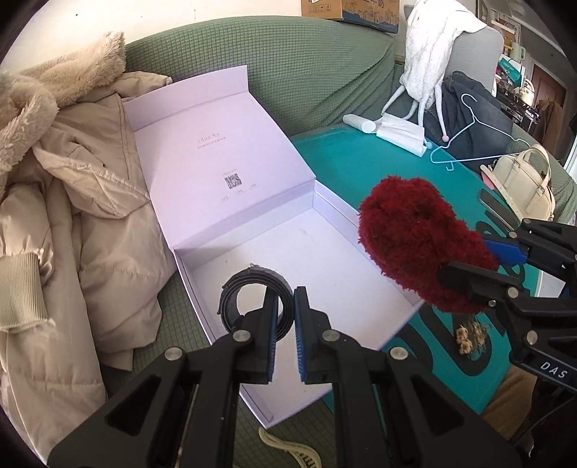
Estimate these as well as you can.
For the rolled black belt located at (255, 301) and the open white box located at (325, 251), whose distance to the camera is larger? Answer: open white box
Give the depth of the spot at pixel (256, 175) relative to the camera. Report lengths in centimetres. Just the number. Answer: 34.2
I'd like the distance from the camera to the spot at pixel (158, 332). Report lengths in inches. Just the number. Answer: 10.9
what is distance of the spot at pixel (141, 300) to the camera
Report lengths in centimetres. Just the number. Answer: 25.3
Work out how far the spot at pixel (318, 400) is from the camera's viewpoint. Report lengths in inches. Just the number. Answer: 8.5
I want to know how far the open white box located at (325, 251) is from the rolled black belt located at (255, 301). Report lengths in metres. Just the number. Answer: 0.135
